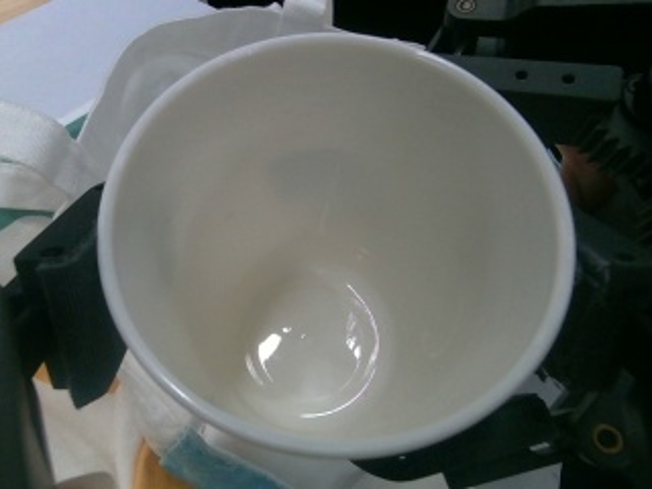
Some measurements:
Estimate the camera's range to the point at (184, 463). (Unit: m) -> About 0.155 m
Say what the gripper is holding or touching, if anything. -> The gripper appears to be holding a white cup between its dark jaws.
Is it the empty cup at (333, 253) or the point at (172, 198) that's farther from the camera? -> The empty cup at (333, 253)
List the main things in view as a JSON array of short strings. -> ["white cup", "black gripper parts", "white fabric", "blue-green material"]
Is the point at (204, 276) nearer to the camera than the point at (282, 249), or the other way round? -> The point at (204, 276)
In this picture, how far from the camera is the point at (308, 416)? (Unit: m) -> About 0.116 m
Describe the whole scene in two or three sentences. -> A white, round container with a smooth rim fills most of the view, seen from above, with light reflecting off its inner bottom. Dark mechanical parts sit on both sides of it. Pale fabric with a strap and a bit of blue-green material can be seen behind and below.
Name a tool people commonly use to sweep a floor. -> A broom
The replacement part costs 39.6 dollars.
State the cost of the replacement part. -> The replacement part costs 39.6 dollars.
